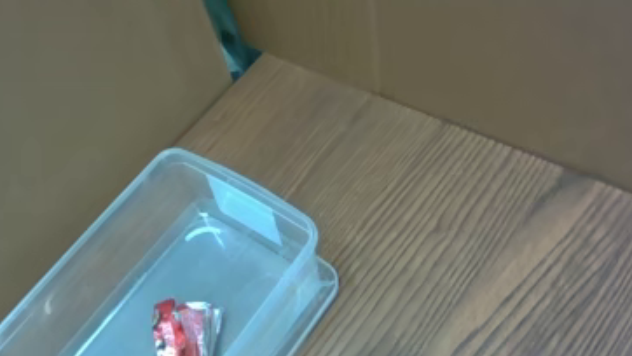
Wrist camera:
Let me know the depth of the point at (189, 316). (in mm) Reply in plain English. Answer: Its depth is about 509 millimetres.
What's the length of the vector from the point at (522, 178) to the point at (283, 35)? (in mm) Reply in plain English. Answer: Looks like 316 millimetres.
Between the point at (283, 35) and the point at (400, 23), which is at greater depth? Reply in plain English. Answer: The more distant is the point at (283, 35).
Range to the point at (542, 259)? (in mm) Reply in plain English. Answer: 526 millimetres from the camera.
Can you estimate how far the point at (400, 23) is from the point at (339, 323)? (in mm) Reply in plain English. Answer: Roughly 288 millimetres.
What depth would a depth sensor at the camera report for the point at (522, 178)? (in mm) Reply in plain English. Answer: It's 576 millimetres away.
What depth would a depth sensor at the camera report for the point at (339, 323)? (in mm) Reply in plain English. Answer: Roughly 517 millimetres.
